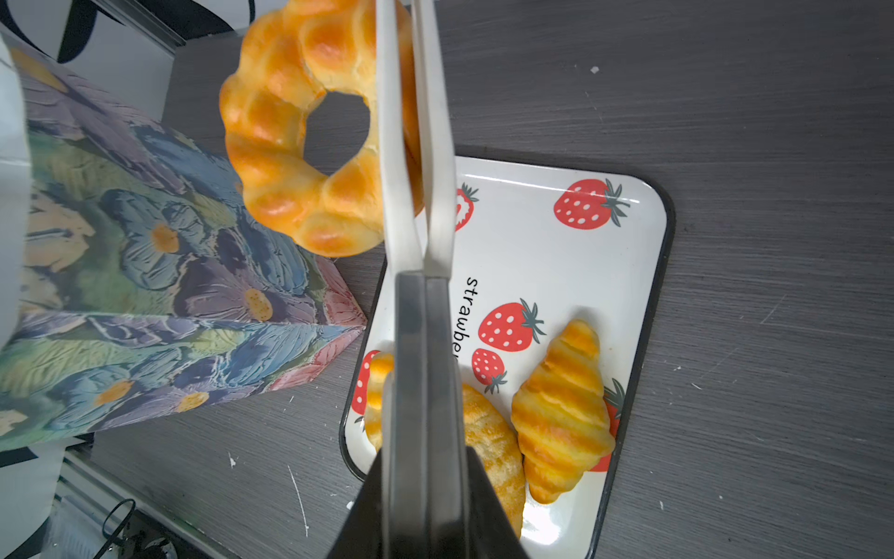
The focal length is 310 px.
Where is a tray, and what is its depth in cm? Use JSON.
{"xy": [582, 262], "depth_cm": 30.1}
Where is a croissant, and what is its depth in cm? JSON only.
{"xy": [489, 433], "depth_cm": 28.0}
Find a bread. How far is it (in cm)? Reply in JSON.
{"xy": [560, 412], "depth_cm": 25.4}
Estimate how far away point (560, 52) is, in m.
0.333
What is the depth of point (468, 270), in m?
0.339
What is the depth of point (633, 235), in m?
0.287
